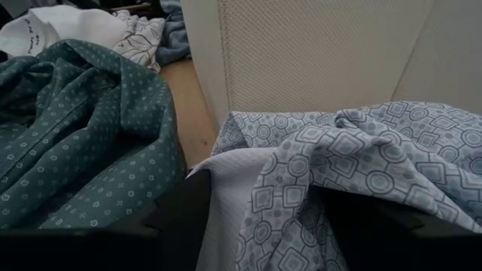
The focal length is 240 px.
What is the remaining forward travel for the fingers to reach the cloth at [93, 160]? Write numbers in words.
seven centimetres

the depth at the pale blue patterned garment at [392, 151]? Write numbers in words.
seven centimetres

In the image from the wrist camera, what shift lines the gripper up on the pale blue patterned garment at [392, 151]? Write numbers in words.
right by three centimetres, up by three centimetres

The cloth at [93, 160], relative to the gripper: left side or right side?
left

